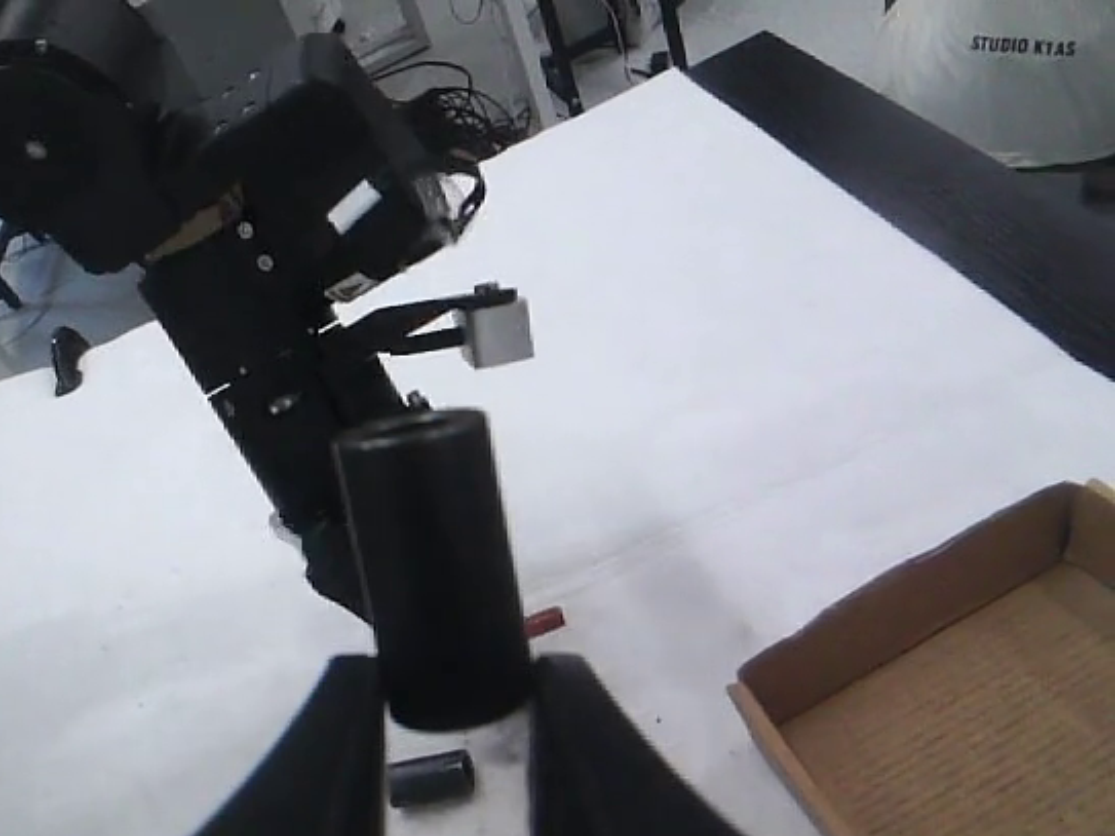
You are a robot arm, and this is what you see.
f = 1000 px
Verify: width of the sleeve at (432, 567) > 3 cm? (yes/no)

no

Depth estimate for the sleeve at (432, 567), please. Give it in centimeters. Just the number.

11.0

